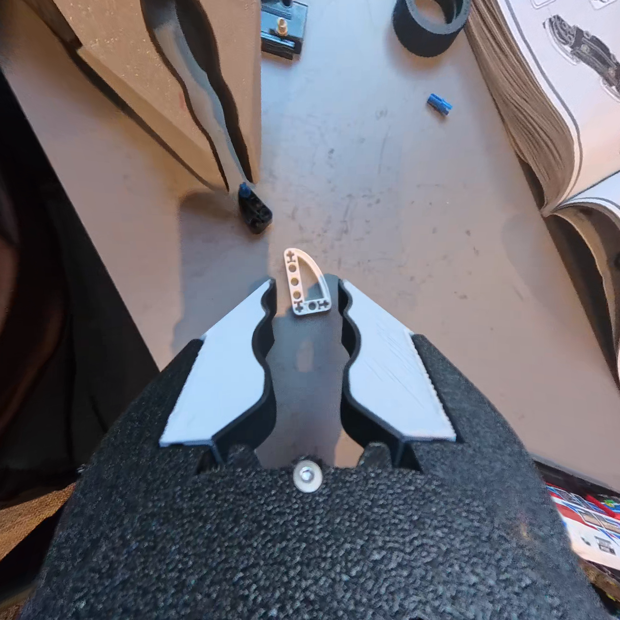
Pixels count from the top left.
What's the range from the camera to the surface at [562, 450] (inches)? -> ~7.5 inches.
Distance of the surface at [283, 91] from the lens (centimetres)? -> ~15.3 centimetres.
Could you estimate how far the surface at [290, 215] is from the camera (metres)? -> ~0.156 metres.
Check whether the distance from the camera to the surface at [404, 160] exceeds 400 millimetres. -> No.
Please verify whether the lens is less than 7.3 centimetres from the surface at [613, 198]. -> No.
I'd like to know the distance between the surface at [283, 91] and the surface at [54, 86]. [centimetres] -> ~11.9 centimetres.
